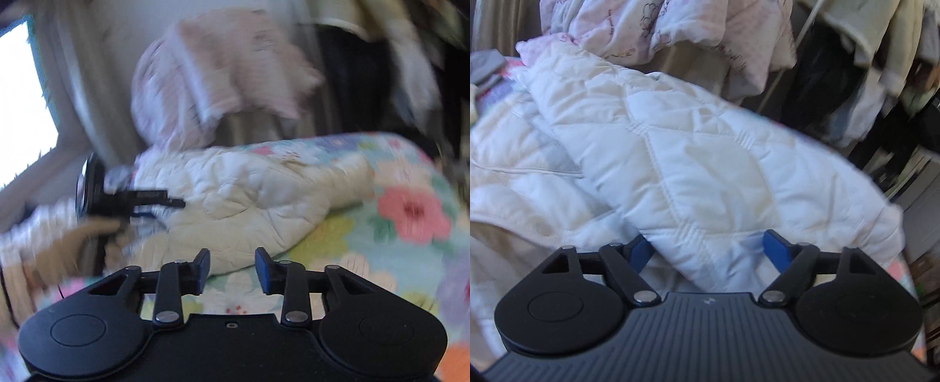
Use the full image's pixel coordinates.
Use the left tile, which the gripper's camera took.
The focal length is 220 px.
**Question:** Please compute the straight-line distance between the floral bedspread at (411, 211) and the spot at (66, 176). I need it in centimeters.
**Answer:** 167.0 cm

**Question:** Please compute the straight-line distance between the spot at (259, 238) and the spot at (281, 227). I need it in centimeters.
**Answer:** 3.7 cm

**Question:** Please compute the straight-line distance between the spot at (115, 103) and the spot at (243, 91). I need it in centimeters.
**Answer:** 102.0 cm

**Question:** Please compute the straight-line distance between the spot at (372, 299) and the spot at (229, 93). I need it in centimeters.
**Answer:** 75.4 cm

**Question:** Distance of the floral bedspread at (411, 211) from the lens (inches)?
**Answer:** 11.4 in

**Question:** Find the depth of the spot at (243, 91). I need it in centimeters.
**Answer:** 76.6 cm

